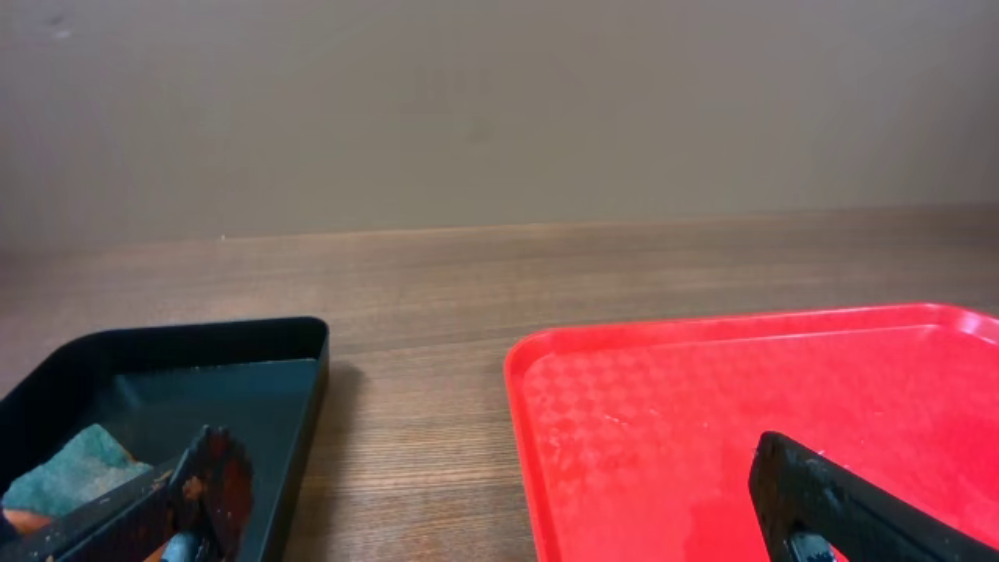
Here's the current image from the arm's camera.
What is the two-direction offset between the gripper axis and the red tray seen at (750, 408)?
Right 16.8 cm, down 15.3 cm.

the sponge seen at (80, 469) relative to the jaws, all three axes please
Left 21.9 cm, down 13.1 cm, forward 12.1 cm.

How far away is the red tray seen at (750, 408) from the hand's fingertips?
30.1 cm.

